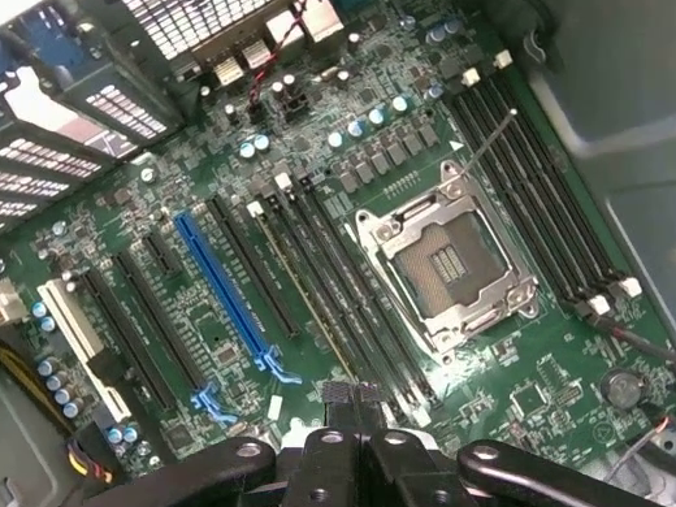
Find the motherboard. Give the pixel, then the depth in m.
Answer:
[326,221], 0.285 m

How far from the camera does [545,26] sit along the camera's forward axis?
0.256 meters

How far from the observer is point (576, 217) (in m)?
0.295

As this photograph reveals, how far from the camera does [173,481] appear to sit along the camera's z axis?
89 millimetres

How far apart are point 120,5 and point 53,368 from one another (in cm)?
20.0

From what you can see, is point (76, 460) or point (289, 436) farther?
point (289, 436)

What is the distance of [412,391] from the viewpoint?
0.966 feet

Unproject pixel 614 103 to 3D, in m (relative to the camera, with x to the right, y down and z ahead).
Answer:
(0.132, -0.072, 0.248)

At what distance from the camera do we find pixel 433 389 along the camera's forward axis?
0.954 feet

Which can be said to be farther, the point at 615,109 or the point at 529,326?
the point at 529,326

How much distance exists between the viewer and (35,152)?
206 millimetres

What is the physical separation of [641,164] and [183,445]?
28.2cm

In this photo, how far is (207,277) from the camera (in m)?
0.279

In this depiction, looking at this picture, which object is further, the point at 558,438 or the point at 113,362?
the point at 558,438

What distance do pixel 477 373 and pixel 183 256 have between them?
0.593ft

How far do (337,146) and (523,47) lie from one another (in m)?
0.116

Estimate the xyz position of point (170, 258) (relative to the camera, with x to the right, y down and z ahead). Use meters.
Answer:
(-0.093, 0.002, 0.280)

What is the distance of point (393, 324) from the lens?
29.1 centimetres
